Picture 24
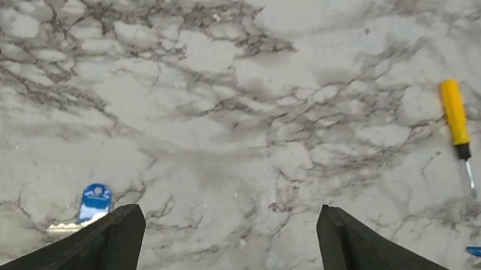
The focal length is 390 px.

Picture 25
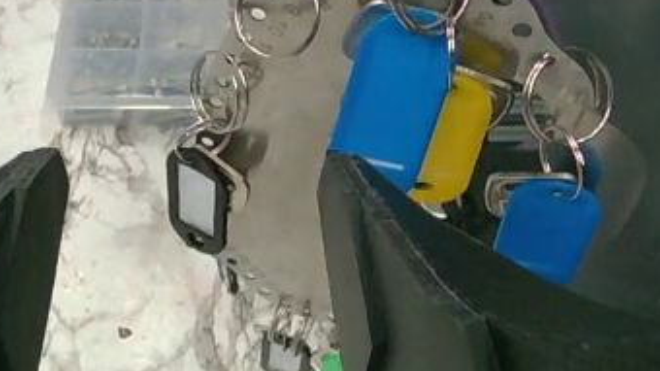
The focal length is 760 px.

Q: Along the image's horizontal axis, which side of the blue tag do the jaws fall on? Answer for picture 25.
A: left
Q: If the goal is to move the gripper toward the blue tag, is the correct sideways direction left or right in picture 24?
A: left
